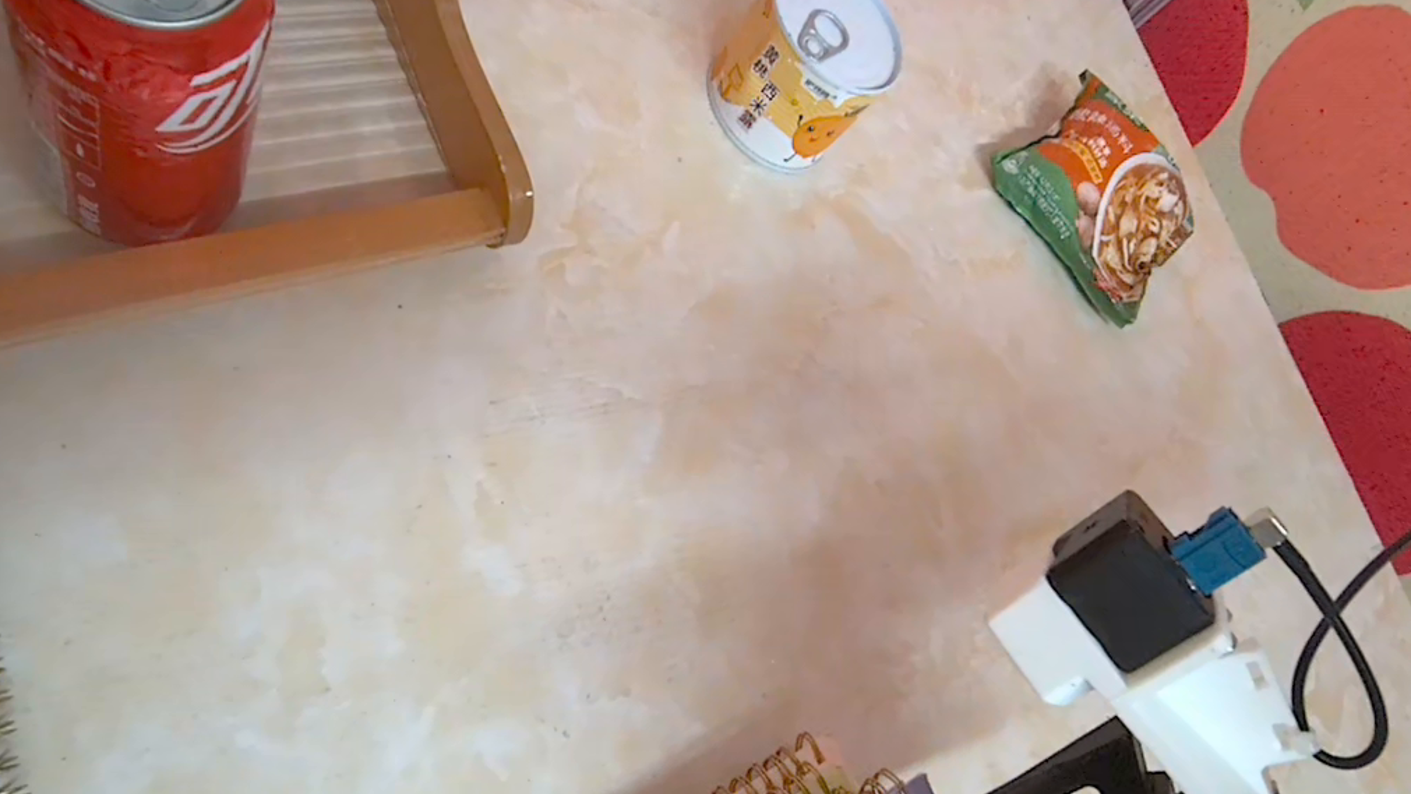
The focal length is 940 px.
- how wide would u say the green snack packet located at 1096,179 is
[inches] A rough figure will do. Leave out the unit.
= 4
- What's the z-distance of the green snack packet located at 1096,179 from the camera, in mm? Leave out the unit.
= 553
